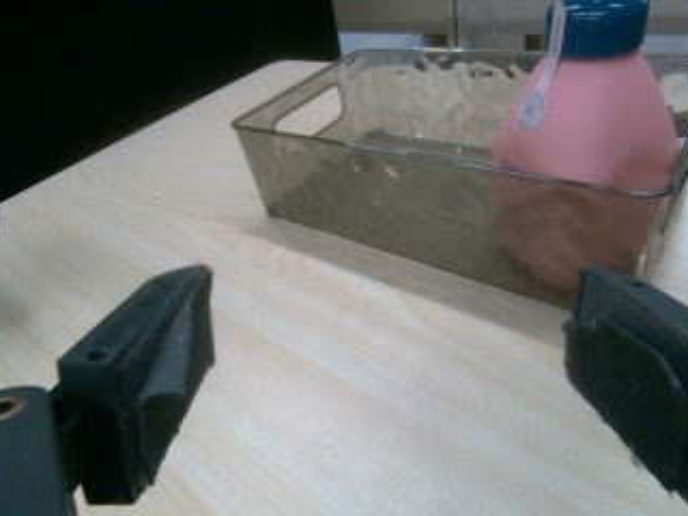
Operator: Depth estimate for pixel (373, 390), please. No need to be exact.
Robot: 0.23 metres.
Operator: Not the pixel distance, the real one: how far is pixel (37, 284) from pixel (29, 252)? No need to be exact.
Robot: 0.06 metres.
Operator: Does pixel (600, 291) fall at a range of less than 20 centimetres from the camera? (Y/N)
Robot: Y.
